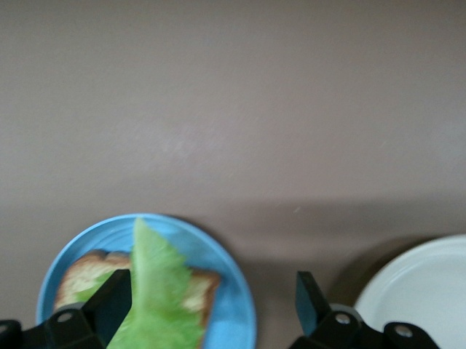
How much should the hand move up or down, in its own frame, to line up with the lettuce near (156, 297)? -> It's 0.047m down.
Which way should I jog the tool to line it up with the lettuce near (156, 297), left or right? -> That's left.
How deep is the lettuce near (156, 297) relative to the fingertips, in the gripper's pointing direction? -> Still 0.061m.
